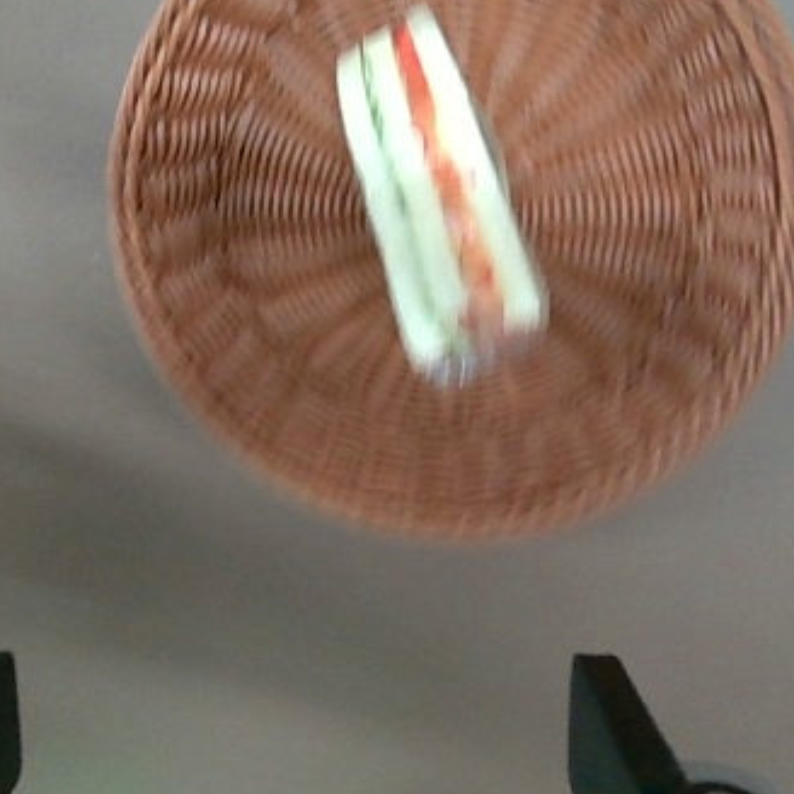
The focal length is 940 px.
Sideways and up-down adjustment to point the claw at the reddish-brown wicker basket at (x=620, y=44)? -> Right 119 mm and up 148 mm
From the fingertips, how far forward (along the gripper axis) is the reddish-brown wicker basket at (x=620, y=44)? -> 262 mm
